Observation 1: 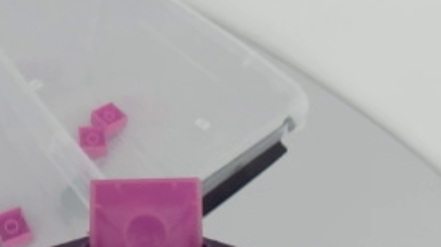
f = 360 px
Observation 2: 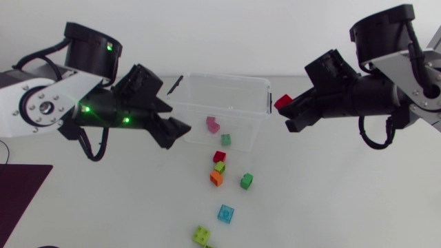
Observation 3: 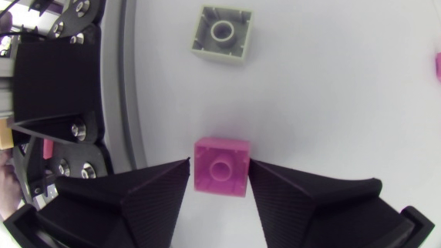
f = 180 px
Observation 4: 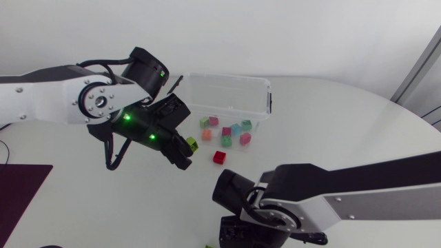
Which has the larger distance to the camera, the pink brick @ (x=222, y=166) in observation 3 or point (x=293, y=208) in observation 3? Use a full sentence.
In terms of distance to the camera, between the pink brick @ (x=222, y=166) in observation 3 and point (x=293, y=208) in observation 3 the larger belongs to the pink brick @ (x=222, y=166) in observation 3.
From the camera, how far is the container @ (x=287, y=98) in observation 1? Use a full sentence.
The container @ (x=287, y=98) in observation 1 appears at a camera distance of 29.4cm.
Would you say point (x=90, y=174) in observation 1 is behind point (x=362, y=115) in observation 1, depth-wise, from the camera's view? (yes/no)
No
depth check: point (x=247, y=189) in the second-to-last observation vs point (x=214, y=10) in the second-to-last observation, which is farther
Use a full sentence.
Of point (x=247, y=189) in the second-to-last observation and point (x=214, y=10) in the second-to-last observation, the one with the larger depth is point (x=247, y=189) in the second-to-last observation.
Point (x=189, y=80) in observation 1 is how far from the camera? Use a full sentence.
Relative to the camera, point (x=189, y=80) in observation 1 sits at a depth of 35.0cm.
